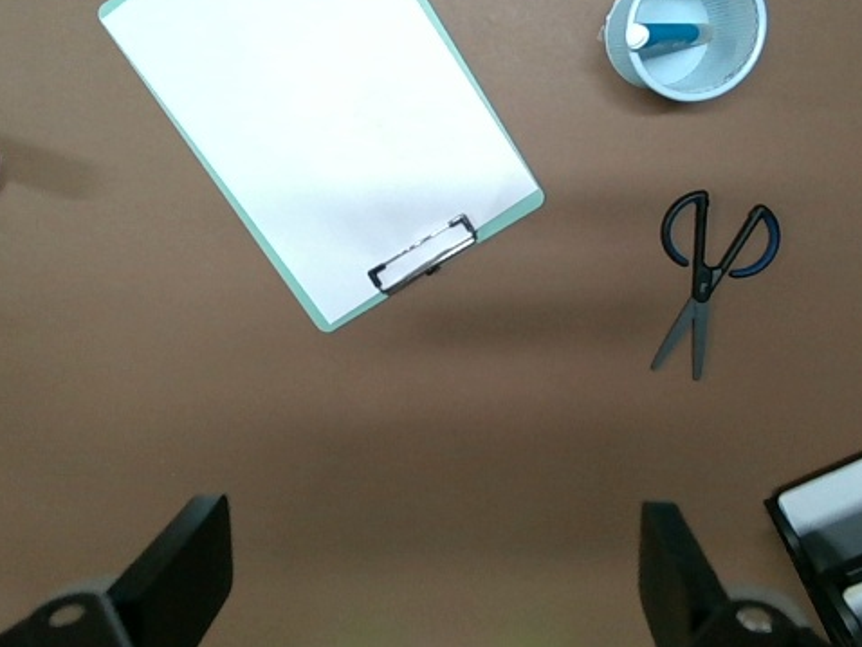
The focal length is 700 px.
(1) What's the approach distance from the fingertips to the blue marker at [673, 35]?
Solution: 32.8 cm
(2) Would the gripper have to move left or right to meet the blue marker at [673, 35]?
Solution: right
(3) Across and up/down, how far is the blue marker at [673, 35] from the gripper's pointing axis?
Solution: right 13.9 cm and up 17.8 cm
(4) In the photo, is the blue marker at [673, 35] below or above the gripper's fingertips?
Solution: above
